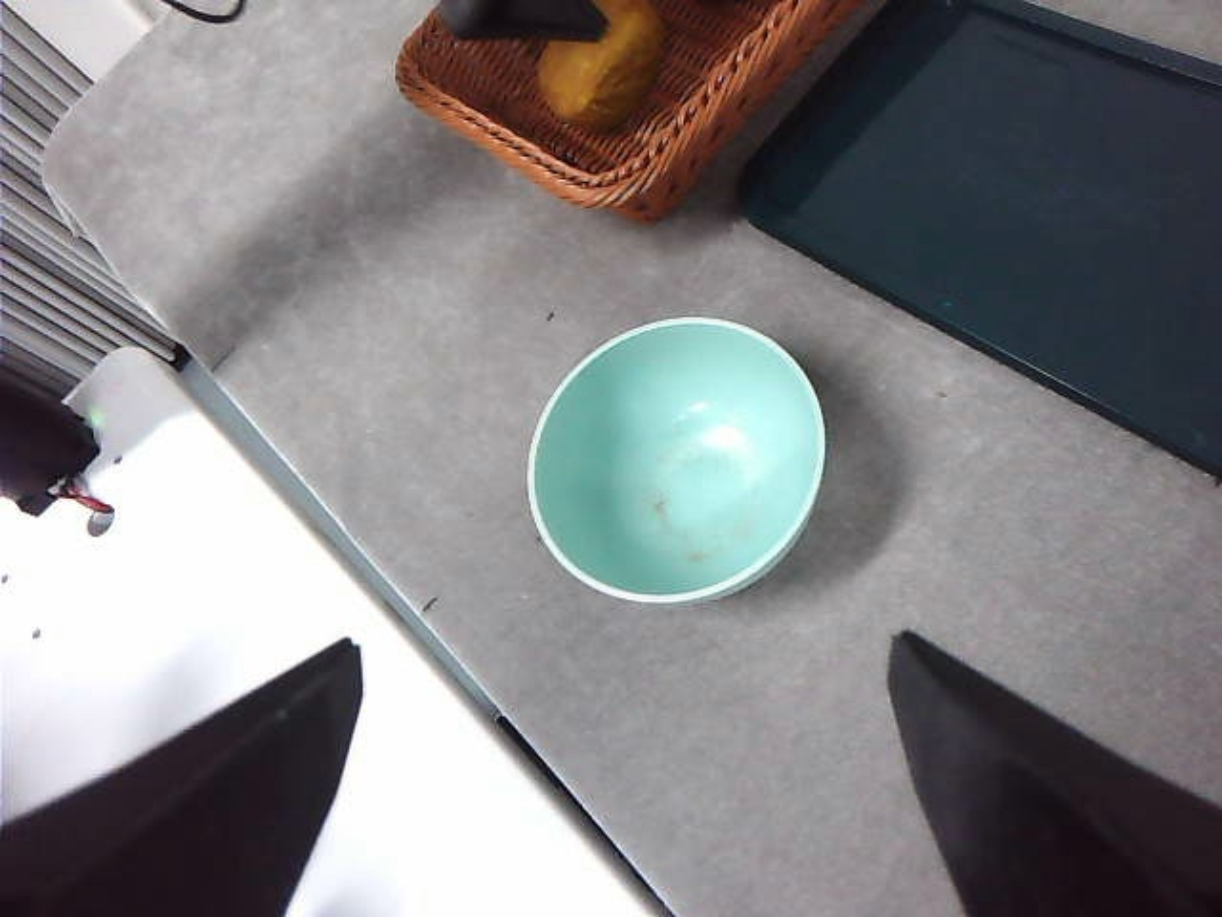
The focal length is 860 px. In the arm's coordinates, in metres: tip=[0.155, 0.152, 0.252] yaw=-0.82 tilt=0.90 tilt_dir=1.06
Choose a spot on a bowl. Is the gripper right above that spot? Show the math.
Bowl: pixel (676, 447)
Spot straight below the gripper: (847, 806)
Error right in the image ≈ -0.058 m
Error up in the image ≈ 0.151 m
Image right, in the arm's axes = (cos(yaw), sin(yaw)) = (cos(-0.82), sin(-0.82)) = (0.682, -0.731)
Image up, in the arm's axes = (-sin(yaw), cos(yaw)) = (0.731, 0.682)
Move = error right * image right + error up * image up = -0.058 * (0.682, -0.731) + 0.151 * (0.731, 0.682) = (0.071, 0.145) m
Goal = tip + move = (0.155, 0.152) + (0.071, 0.145) = (0.226, 0.297) m
Length of the move = sqrt(0.071^2 + 0.145^2) = 0.161 m
Lined up (within 0.02 m)? 0.161 >= 0.02, so no
